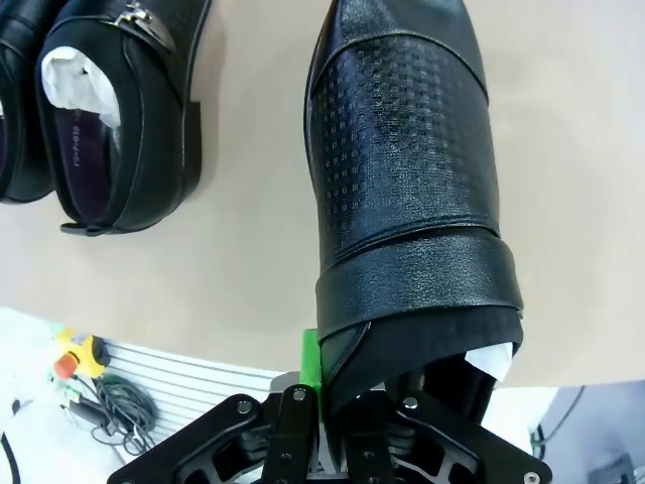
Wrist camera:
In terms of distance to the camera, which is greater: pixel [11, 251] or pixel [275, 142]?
Pixel [11, 251]

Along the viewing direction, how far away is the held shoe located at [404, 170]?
Around 104 mm

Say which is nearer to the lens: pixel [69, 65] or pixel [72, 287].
Pixel [69, 65]

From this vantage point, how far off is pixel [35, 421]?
Around 633 mm

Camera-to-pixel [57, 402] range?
Around 565 mm

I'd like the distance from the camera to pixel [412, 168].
Around 104 mm

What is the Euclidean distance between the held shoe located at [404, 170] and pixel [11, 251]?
Around 456 mm

